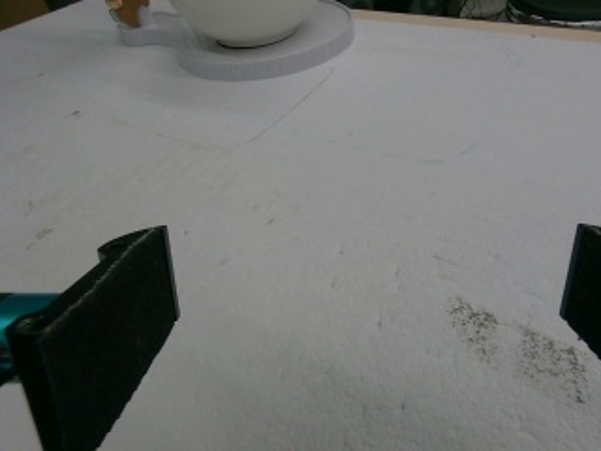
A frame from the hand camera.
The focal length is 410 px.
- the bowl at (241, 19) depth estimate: 32 centimeters.
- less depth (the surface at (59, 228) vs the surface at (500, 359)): The surface at (500, 359).
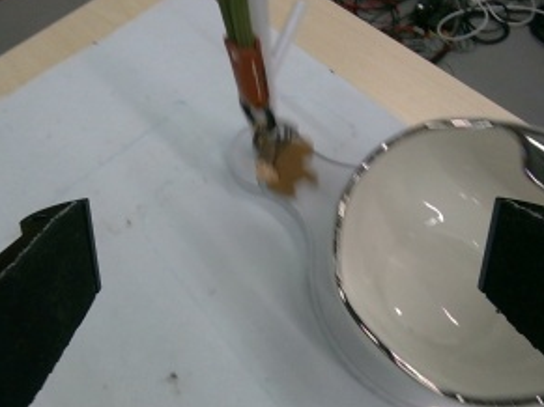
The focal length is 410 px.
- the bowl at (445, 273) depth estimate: 26 centimeters.
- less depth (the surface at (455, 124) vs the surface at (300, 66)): The surface at (455, 124).
